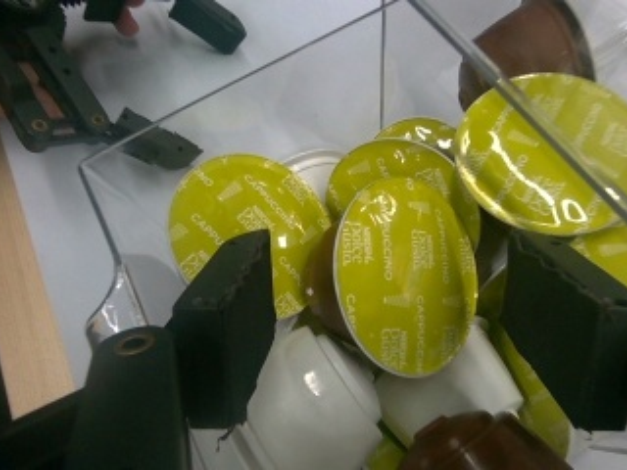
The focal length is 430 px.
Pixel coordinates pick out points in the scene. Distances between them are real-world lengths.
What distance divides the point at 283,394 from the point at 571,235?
0.278 ft

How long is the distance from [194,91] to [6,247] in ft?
0.454

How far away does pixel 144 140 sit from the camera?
0.129 metres

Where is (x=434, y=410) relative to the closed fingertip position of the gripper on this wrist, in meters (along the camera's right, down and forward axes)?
(0.016, 0.044, 0.009)

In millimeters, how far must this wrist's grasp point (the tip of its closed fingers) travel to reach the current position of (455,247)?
23

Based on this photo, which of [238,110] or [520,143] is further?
[238,110]

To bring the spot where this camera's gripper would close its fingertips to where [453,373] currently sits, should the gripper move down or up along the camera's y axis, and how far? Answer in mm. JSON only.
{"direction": "down", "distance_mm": 35}

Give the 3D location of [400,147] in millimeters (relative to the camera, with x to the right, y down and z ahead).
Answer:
(27, -27, 129)

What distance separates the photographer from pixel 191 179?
0.413 ft

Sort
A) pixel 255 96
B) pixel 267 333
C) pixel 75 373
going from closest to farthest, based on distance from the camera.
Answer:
1. pixel 267 333
2. pixel 255 96
3. pixel 75 373

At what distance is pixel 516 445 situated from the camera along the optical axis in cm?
8.7

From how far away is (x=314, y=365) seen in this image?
0.347 ft

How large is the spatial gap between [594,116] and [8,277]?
286 mm

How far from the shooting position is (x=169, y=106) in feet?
0.849

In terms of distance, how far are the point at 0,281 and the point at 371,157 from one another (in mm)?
226

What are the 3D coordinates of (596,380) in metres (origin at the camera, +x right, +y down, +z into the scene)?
(0.045, 0.023, 0.064)

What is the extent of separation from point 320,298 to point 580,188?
2.99 inches

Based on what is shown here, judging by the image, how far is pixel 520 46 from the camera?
13.2 centimetres

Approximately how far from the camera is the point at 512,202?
11.2 cm

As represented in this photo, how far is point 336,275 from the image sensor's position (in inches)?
3.91

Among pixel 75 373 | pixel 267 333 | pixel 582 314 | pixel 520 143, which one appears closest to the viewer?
pixel 582 314

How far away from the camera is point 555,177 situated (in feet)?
0.362

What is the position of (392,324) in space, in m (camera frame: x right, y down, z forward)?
(0.020, 0.022, 0.104)

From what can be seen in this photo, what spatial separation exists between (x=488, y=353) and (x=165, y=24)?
281mm

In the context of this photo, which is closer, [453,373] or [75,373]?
[453,373]

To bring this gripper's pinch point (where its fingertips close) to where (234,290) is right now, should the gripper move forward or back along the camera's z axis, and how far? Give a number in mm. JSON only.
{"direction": "back", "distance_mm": 41}

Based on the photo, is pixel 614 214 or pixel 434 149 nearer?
pixel 614 214
